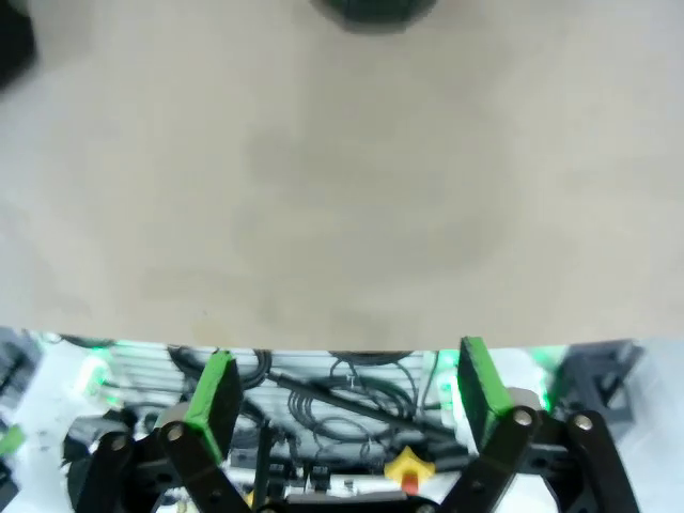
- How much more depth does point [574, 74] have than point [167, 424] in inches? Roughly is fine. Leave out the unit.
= 4
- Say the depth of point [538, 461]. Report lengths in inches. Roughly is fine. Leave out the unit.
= 4
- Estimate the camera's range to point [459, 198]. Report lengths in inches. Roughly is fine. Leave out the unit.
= 11
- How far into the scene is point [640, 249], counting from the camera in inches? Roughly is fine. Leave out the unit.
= 11
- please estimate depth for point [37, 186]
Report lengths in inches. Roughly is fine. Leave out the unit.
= 11
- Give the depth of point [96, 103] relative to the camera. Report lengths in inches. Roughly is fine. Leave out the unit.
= 9
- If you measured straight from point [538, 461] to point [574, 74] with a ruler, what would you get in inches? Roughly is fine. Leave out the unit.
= 9
